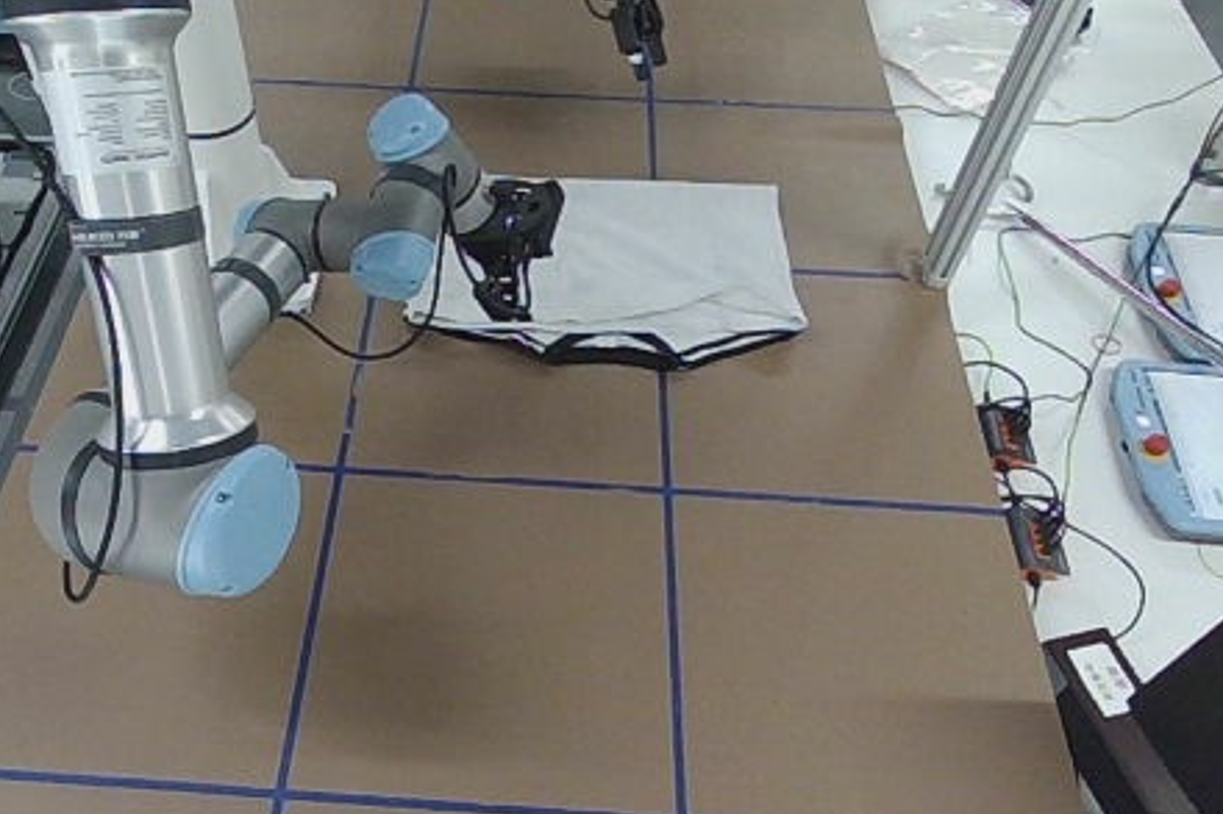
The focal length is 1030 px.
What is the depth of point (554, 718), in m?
1.067
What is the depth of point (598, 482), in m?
1.246
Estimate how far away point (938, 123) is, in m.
1.840
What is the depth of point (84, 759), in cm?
104.3
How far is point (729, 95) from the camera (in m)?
1.712
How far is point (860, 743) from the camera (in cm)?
105.7
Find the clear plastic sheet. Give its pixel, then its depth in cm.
(963, 40), 197.2 cm
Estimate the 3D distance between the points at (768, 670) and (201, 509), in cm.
65.9
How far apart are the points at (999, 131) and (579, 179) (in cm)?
57.5
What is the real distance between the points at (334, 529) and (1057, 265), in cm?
123.1
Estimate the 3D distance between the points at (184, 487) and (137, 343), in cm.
10.4
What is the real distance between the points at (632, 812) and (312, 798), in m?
0.317
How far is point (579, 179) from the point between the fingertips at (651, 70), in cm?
18.1
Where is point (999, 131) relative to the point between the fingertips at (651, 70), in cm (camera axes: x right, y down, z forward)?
37.7, 17.8, -24.7
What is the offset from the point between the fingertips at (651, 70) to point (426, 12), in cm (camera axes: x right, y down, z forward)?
-34.3, -26.2, 36.9
